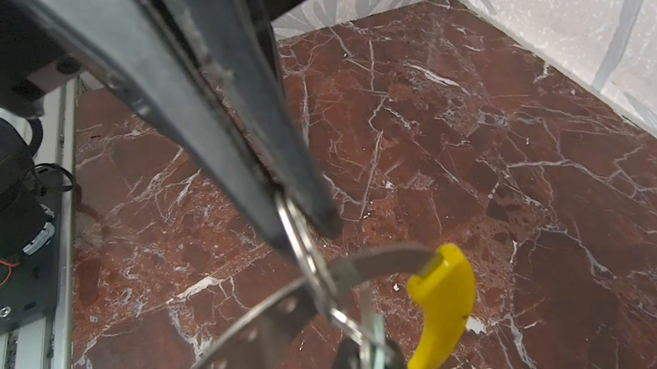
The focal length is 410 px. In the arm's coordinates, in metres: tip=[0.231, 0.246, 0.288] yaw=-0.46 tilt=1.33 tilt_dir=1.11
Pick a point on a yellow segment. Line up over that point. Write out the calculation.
Yellow segment: at (444, 324)
Where the gripper would land: (358, 358)
Gap right in the picture: about 0.022 m
Gap up in the picture: about 0.011 m
Picture right, in the arm's axes = (cos(yaw), sin(yaw)) = (cos(-0.46), sin(-0.46)) = (0.896, -0.444)
Picture up, in the arm's axes = (-sin(yaw), cos(yaw)) = (0.444, 0.896)
Move = gap right * picture right + gap up * picture up = 0.022 * (0.896, -0.444) + 0.011 * (0.444, 0.896) = (0.025, 0.000) m
Goal = tip + move = (0.231, 0.246) + (0.025, 0.000) = (0.256, 0.246) m
Distance to move = sqrt(0.025^2 + 0.000^2) = 0.025 m
Lined up before the move (within 0.02 m)? 0.025 >= 0.02, so no
